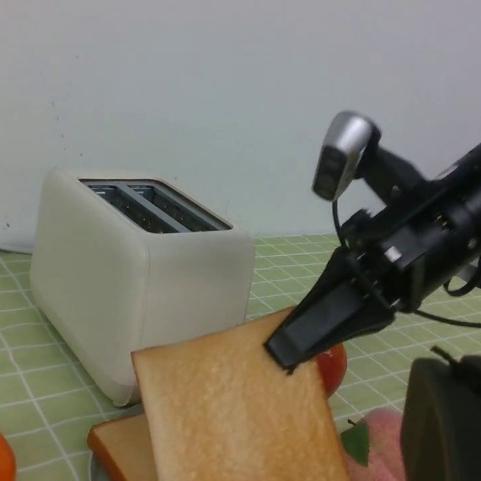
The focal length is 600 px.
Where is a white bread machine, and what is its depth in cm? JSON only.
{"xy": [141, 268], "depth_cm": 47.0}
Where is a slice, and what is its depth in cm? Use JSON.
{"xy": [242, 428], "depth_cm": 35.9}
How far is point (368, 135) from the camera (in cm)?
38.8
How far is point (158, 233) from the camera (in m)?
0.52
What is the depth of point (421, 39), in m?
1.03
